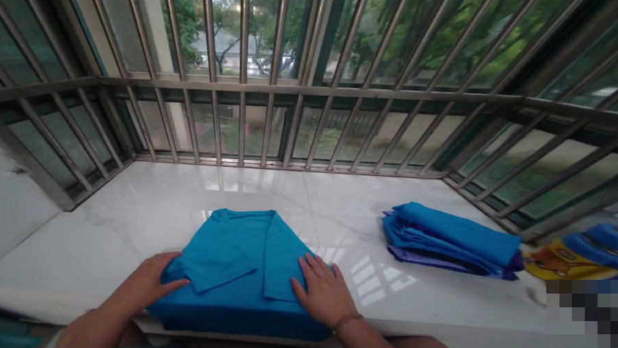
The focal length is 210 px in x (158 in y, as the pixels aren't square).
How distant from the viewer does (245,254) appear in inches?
20.97

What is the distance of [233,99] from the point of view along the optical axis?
29.30 inches

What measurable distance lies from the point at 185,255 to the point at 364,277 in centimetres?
180.4

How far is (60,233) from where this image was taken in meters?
0.47

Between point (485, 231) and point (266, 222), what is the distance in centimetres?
55.4

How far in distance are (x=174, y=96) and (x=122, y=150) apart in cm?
39.9

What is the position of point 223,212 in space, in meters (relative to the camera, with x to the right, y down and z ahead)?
(-0.279, 0.168, 0.647)

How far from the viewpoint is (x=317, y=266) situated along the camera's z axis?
53.6 centimetres

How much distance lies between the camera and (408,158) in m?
1.06

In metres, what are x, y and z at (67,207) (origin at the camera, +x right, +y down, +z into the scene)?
(-0.762, 0.142, 0.501)

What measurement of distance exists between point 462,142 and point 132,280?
4.168 ft

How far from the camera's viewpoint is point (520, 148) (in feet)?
3.15

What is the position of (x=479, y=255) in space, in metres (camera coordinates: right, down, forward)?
(0.378, 0.254, 0.612)

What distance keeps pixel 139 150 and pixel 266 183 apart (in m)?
0.67

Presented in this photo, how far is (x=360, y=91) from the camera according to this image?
0.78 meters

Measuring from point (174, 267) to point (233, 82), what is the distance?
29.68 inches

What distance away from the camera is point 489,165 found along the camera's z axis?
3.455 ft

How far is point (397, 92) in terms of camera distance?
80.8 centimetres
